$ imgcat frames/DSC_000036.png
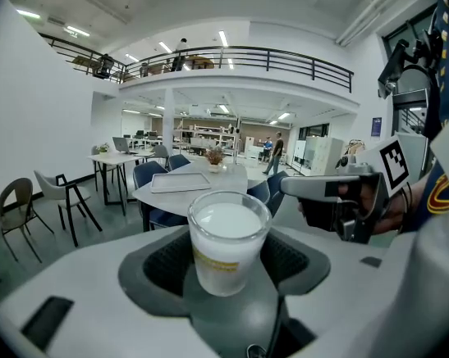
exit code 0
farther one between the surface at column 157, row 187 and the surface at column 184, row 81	The surface at column 184, row 81.
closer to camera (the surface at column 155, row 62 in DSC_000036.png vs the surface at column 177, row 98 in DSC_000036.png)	The surface at column 155, row 62 in DSC_000036.png.
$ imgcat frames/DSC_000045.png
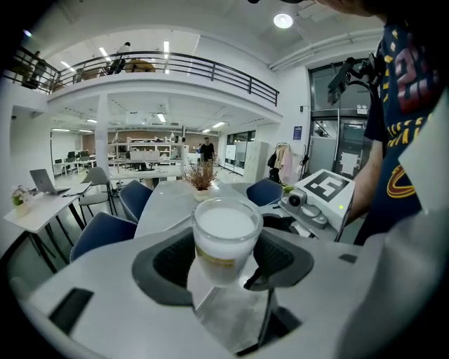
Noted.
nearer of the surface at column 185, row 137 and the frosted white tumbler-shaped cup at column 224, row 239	The frosted white tumbler-shaped cup at column 224, row 239.
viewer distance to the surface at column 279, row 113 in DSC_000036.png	4.3 meters.
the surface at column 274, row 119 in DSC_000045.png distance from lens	3.3 meters.
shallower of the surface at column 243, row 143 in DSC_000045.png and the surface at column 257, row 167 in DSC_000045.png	The surface at column 257, row 167 in DSC_000045.png.
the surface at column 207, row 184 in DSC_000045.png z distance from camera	0.6 meters.
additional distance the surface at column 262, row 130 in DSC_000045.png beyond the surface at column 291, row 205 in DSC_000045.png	4.1 meters.
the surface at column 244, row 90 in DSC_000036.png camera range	2.7 meters.
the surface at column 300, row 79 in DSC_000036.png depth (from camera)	2.2 meters.
